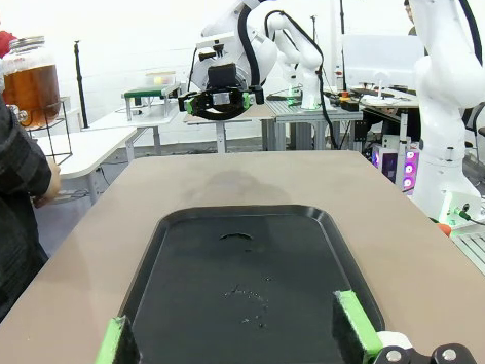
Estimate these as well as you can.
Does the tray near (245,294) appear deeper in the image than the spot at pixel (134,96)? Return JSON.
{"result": false}
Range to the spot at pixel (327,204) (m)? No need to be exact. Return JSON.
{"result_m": 0.63}
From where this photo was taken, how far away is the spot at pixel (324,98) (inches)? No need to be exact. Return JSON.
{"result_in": 101}
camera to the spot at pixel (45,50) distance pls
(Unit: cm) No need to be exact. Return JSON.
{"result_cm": 90}
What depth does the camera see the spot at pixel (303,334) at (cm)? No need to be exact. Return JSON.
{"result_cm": 34}
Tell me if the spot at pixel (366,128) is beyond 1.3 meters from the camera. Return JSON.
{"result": true}
